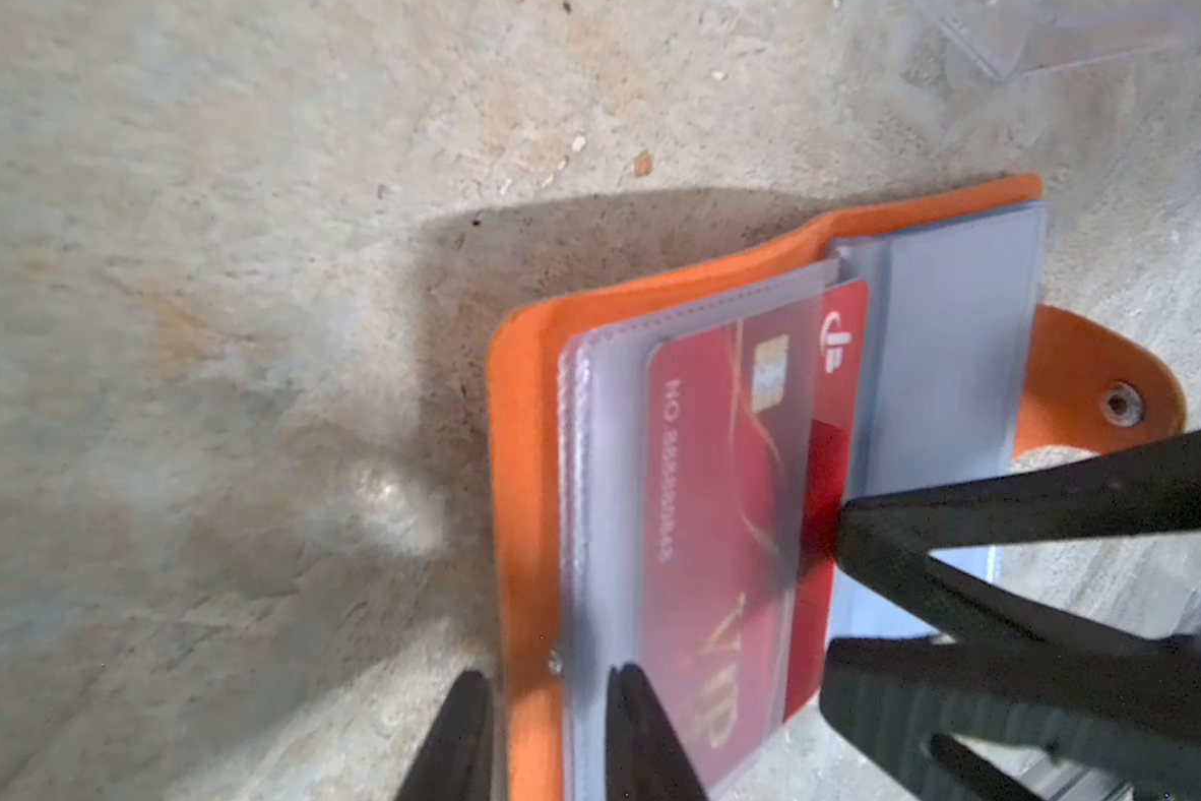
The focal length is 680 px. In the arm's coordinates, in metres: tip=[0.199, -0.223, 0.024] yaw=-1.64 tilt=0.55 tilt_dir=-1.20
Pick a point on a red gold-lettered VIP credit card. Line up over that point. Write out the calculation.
Red gold-lettered VIP credit card: pixel (734, 381)
Where the gripper would land: (504, 655)
Offset right in the image ~ 0.042 m
Offset up in the image ~ 0.034 m
Image right, in the arm's axes = (cos(yaw), sin(yaw)) = (cos(-1.64), sin(-1.64)) = (-0.069, -0.998)
Image up, in the arm's axes = (-sin(yaw), cos(yaw)) = (0.998, -0.069)
Move = offset right * image right + offset up * image up = 0.042 * (-0.069, -0.998) + 0.034 * (0.998, -0.069) = (0.031, -0.044) m
Target = tip + move = (0.199, -0.223) + (0.031, -0.044) = (0.230, -0.267) m
Distance to move = sqrt(0.031**2 + (-0.044)**2) = 0.054 m
Lined up before moving (within 0.02 m)? 0.054 >= 0.02, so no
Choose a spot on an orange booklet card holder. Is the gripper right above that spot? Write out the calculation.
Orange booklet card holder: pixel (1085, 360)
Where the gripper would land: (504, 655)
Offset right in the image ~ 0.145 m
Offset up in the image ~ 0.024 m
Image right, in the arm's axes = (cos(yaw), sin(yaw)) = (cos(-1.64), sin(-1.64)) = (-0.069, -0.998)
Image up, in the arm's axes = (-sin(yaw), cos(yaw)) = (0.998, -0.069)
Move = offset right * image right + offset up * image up = 0.145 * (-0.069, -0.998) + 0.024 * (0.998, -0.069) = (0.014, -0.146) m
Target = tip + move = (0.199, -0.223) + (0.014, -0.146) = (0.213, -0.369) m
Distance to move = sqrt(0.014**2 + (-0.146)**2) = 0.147 m
Lined up (within 0.02 m)? 0.147 >= 0.02, so no
